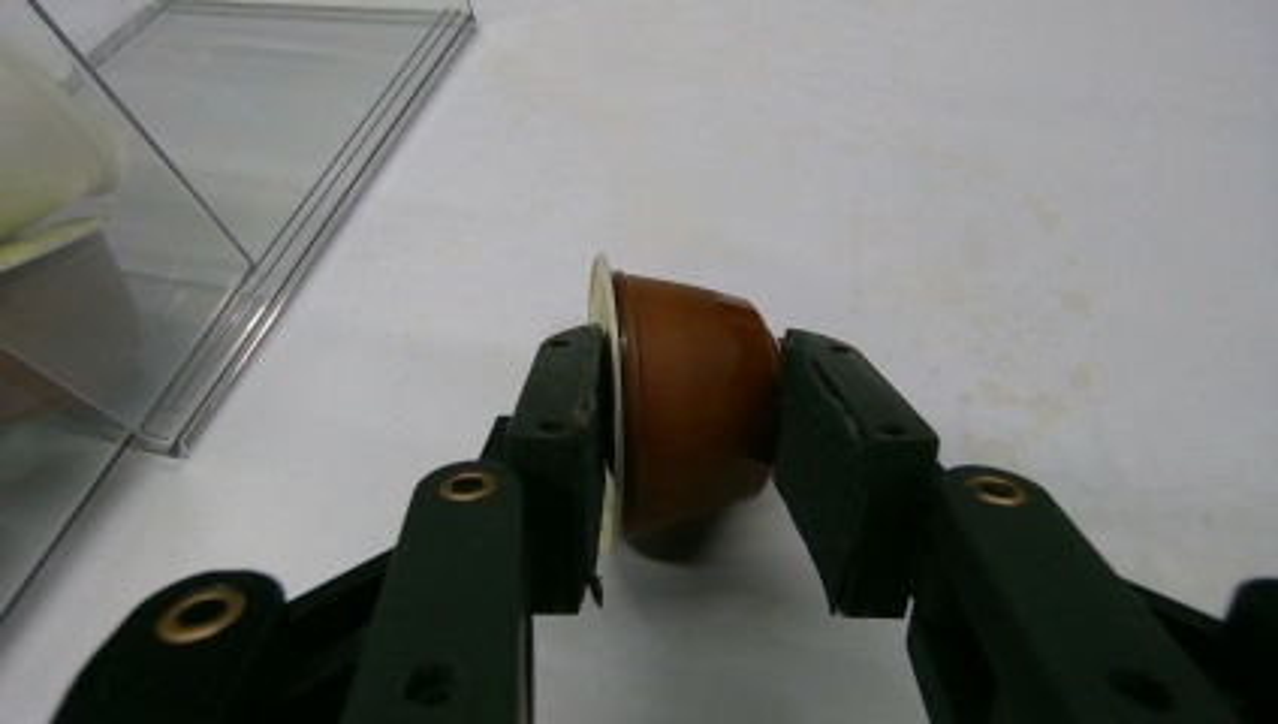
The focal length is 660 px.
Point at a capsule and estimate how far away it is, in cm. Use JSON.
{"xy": [685, 411], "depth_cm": 9.4}
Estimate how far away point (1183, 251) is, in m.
0.169
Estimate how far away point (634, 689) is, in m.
0.122
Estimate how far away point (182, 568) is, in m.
0.141
